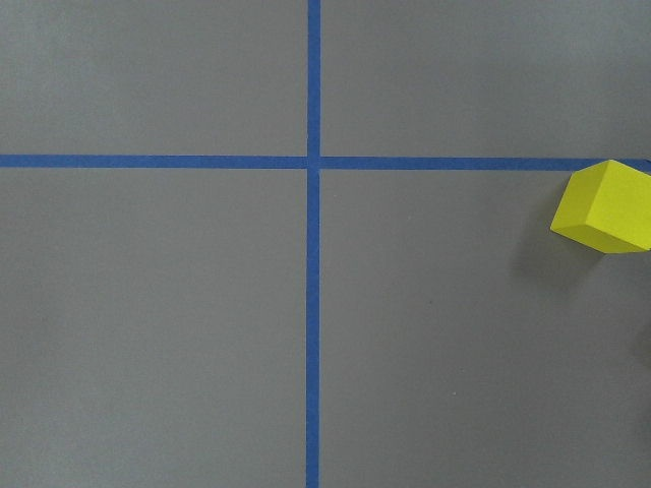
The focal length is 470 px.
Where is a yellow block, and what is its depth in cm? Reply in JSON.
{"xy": [604, 207], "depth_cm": 32.2}
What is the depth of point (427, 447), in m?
0.36
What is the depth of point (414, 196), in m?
0.37
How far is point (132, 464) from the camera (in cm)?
36.1
